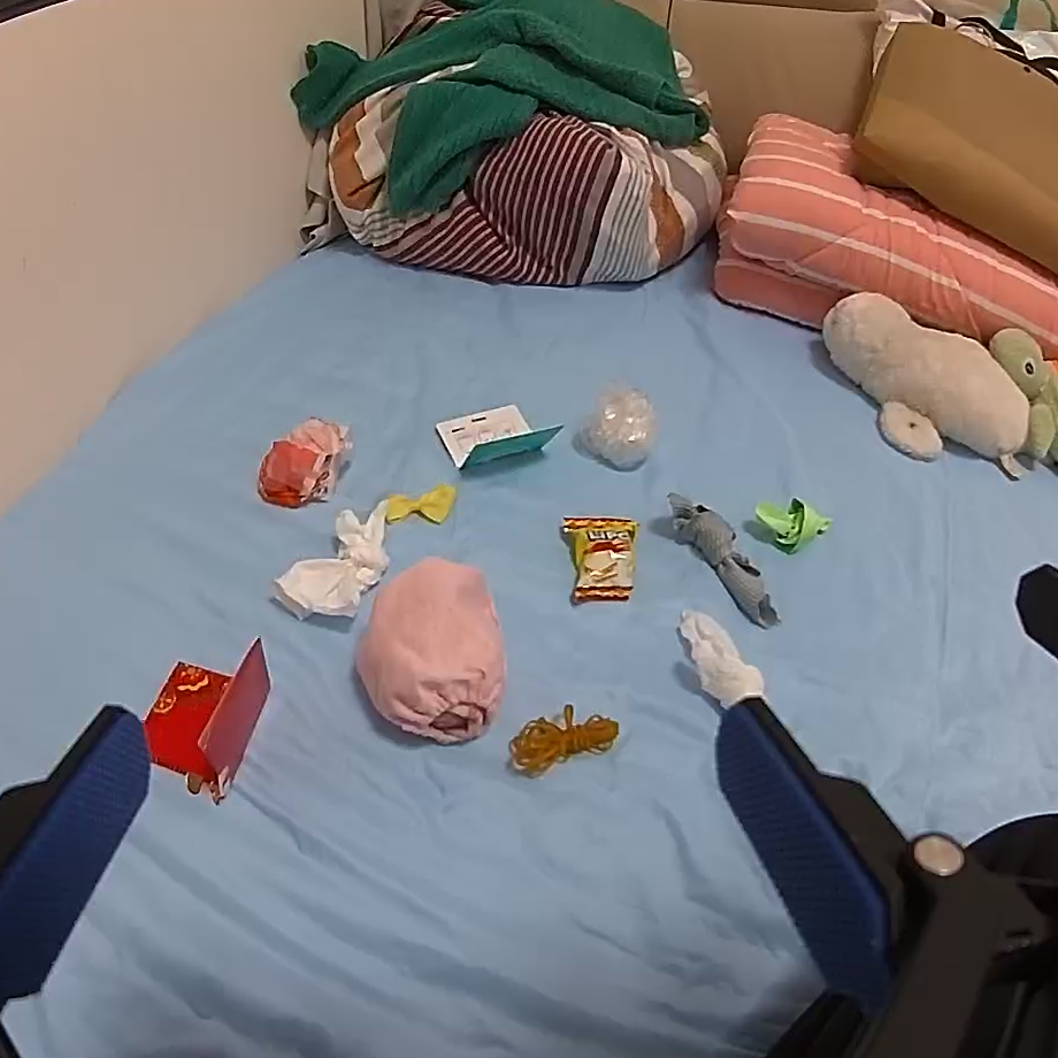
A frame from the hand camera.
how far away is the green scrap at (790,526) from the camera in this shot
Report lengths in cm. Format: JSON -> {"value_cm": 53.8}
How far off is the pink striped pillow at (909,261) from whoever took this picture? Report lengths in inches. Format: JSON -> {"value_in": 26.0}
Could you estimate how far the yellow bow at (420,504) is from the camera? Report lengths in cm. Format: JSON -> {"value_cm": 63.0}
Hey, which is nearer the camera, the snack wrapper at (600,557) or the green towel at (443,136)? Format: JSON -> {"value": "snack wrapper"}
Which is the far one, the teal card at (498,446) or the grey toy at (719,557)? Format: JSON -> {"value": "teal card"}
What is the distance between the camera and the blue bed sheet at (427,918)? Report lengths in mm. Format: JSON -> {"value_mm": 388}
